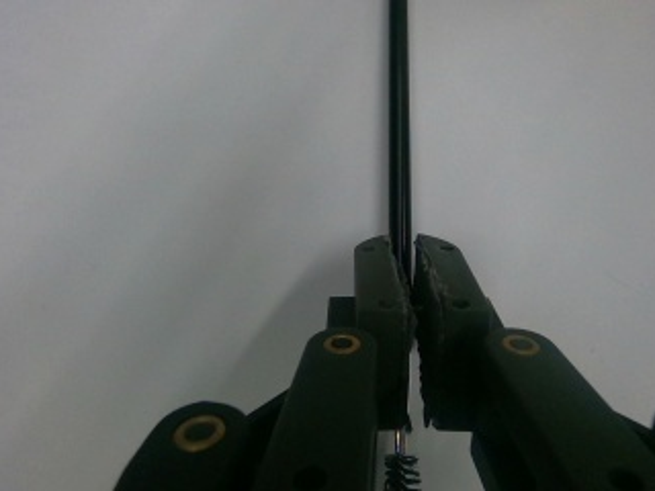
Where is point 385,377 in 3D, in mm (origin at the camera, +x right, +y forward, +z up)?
(10, 74, -22)

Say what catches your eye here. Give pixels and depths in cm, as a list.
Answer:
- thin black rod (400, 113): 12.4 cm
- plain pale table (134, 154): 12.8 cm

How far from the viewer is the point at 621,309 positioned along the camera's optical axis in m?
0.108

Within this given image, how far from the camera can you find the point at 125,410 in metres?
0.113

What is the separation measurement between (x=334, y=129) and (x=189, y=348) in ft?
0.229

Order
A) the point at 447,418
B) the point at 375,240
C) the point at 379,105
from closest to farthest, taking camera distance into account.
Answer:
the point at 447,418
the point at 375,240
the point at 379,105

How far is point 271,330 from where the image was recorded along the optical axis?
4.50 inches

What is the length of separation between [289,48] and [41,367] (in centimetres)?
10.8

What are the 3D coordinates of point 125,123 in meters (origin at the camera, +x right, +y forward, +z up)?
(-0.057, 0.131, 0.035)

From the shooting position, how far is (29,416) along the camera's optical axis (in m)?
0.115

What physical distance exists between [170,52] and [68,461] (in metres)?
0.113

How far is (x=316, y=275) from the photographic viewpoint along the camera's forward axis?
116 millimetres

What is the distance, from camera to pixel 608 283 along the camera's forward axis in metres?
0.110

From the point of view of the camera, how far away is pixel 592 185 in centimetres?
11.6

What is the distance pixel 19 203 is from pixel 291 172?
7.5 cm

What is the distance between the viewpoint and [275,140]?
0.126 metres

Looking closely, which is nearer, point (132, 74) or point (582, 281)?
point (582, 281)

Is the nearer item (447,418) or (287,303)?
(447,418)
